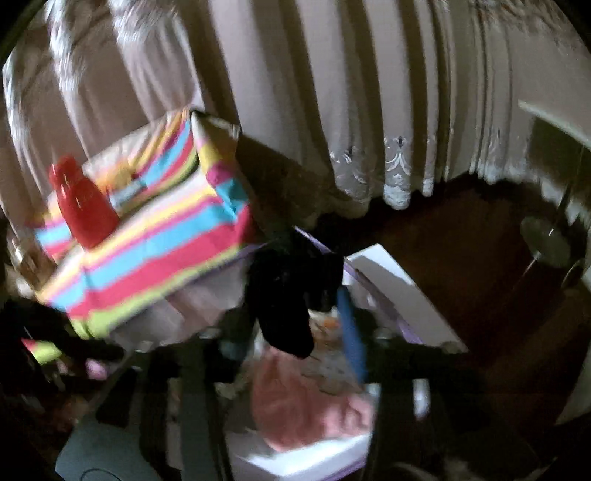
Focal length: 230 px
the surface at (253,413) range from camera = 18.8cm
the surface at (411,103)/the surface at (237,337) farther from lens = the surface at (411,103)
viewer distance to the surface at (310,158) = 82.4cm
